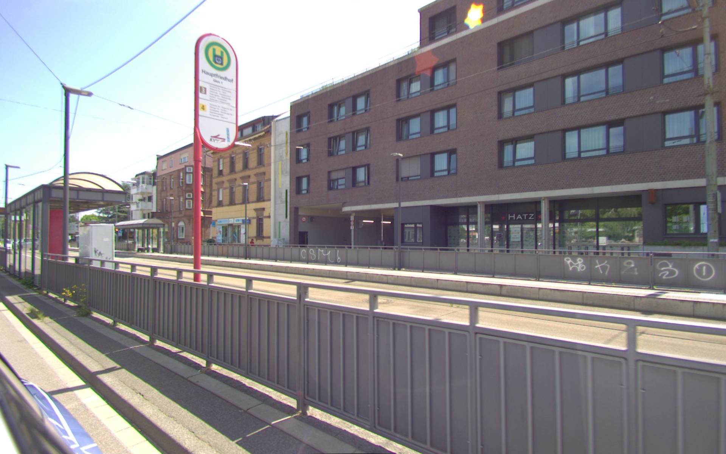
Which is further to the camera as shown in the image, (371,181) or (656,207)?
(371,181)

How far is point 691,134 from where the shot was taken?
16.8m

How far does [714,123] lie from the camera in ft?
45.1

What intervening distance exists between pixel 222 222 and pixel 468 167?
3265 centimetres

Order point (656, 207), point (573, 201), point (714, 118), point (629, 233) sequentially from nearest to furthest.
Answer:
1. point (714, 118)
2. point (656, 207)
3. point (629, 233)
4. point (573, 201)

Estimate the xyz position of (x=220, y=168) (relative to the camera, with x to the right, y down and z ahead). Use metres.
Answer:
(-17.26, -6.96, 47.46)

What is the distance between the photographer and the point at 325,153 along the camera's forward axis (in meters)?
33.3

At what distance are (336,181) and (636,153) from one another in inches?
829

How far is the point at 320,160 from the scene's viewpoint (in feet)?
111

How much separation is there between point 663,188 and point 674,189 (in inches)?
15.5

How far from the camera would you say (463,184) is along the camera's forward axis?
24.0 metres

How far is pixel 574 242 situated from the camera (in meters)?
21.6

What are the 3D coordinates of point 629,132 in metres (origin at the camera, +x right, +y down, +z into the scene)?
(13.12, -4.39, 18.19)

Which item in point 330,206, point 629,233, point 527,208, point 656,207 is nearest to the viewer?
point 656,207

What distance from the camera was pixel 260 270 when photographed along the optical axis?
18.6m

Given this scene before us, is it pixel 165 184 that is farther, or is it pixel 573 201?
pixel 165 184

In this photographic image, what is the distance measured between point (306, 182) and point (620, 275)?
92.9ft

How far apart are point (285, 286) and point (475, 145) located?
16.2m

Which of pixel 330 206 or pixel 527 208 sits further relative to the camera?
pixel 330 206

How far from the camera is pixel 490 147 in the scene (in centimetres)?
2285

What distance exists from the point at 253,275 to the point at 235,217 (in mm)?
29459

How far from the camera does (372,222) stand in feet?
117

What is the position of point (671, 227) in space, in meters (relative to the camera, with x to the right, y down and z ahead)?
(14.43, 0.06, 17.34)
